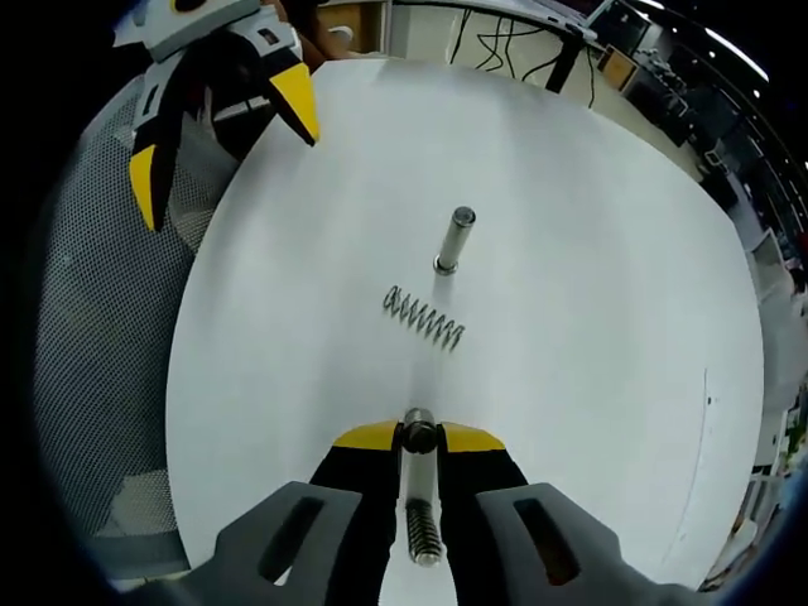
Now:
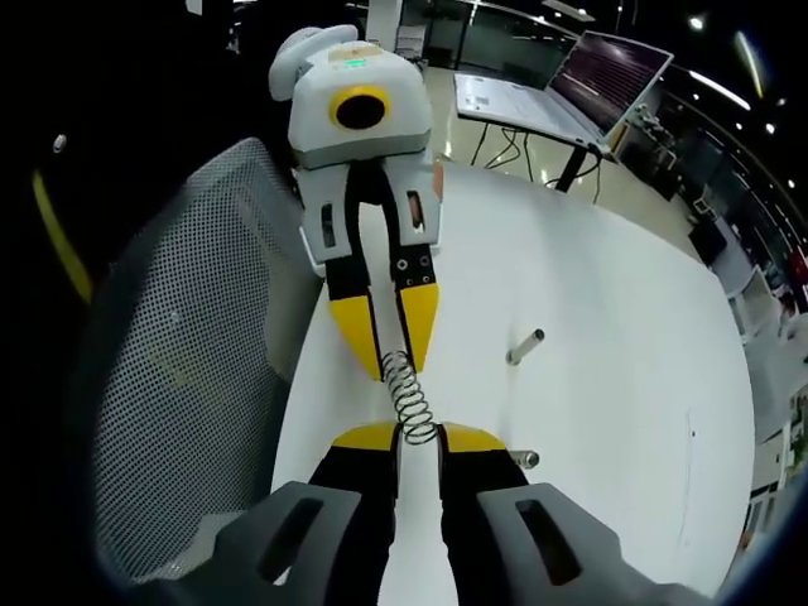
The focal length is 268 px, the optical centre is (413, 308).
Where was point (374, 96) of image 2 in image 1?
out of view
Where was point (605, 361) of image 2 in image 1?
[599, 283]
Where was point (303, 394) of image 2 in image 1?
[187, 321]
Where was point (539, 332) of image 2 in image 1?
[467, 213]
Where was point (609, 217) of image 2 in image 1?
[606, 123]
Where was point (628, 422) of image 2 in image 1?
[629, 377]
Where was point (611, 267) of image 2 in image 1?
[609, 170]
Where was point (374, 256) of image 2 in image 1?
[282, 155]
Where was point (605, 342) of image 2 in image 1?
[599, 257]
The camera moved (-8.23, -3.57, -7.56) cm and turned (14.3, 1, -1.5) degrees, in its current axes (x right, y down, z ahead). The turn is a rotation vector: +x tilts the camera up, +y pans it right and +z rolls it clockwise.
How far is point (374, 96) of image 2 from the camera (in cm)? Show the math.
Same point in image 1: out of view, so can't triangulate
Estimated depth: about 8.8 cm
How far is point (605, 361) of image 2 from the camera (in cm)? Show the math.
Same point in image 1: (599, 283)
Lens distortion: too large to triangulate
Estimated depth: about 26.8 cm
